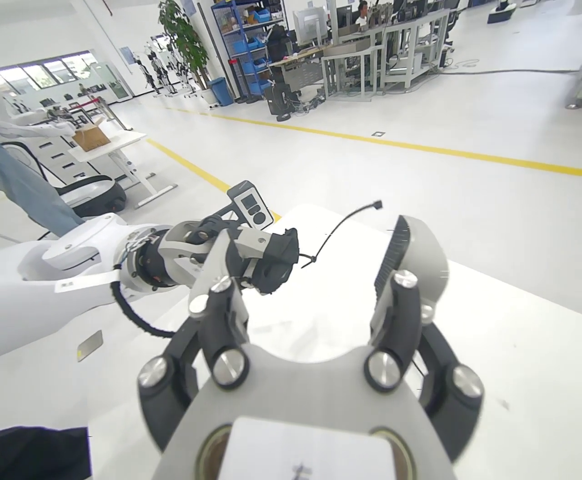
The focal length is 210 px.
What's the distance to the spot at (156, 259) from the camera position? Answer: 19 centimetres
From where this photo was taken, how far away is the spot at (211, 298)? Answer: 8 centimetres
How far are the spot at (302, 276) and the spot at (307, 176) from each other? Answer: 171 centimetres
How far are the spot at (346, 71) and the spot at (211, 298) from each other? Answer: 447 centimetres
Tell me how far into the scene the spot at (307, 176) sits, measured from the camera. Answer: 205 centimetres
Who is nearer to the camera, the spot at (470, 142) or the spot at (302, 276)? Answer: the spot at (302, 276)
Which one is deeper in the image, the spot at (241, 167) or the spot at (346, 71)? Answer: the spot at (346, 71)
